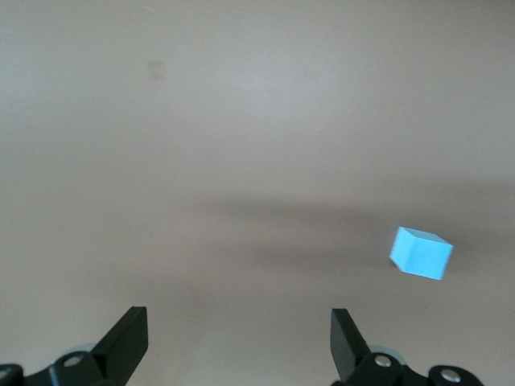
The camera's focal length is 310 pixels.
**Question:** how much distance between gripper fingers and the blue block @ x=421, y=253
Options: 830 mm | 100 mm | 203 mm | 411 mm
**Answer:** 411 mm

